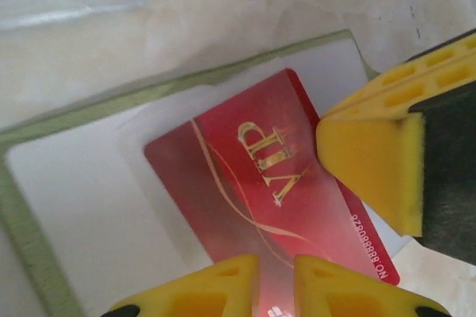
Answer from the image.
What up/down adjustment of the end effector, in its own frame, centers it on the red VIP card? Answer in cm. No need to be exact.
2 up
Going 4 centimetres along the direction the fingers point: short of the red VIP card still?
no
